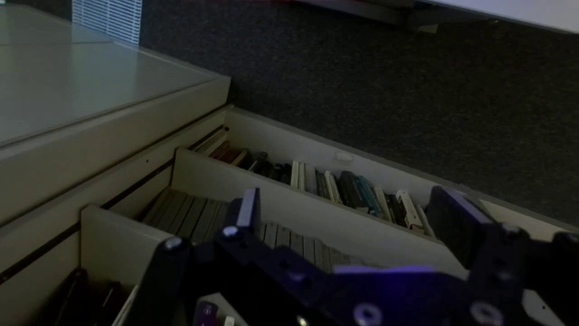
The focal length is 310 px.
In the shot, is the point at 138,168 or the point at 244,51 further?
the point at 244,51

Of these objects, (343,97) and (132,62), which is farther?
(343,97)

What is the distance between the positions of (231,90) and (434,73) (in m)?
0.752

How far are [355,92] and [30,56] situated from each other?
0.980 meters

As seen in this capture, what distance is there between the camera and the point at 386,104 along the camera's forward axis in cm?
115.2

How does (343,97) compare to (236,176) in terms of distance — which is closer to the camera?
(236,176)

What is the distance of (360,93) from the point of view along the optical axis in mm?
1153

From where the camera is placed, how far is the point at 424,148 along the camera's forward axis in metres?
1.186

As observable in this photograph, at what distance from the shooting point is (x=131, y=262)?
59.5cm

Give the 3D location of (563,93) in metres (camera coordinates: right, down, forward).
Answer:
(0.930, -0.228, 1.035)

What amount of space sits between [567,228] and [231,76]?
138.9 centimetres

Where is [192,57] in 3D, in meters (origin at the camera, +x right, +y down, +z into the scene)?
(-0.365, -0.416, 1.225)

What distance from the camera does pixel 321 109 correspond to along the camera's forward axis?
120.2 centimetres

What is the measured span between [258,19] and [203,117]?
413mm

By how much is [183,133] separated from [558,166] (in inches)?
51.62

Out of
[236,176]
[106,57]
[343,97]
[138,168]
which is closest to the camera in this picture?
[138,168]

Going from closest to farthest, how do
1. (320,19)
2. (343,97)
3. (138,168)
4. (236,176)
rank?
1. (138,168)
2. (236,176)
3. (320,19)
4. (343,97)

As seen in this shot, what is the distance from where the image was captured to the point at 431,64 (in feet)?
3.529

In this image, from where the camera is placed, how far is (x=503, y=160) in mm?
1150

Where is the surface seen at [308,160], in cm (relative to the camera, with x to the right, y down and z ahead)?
(9.2, -0.6, 120.9)

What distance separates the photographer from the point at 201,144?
1.073 metres

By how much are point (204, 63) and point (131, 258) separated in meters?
0.855

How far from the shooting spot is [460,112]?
1.115 metres
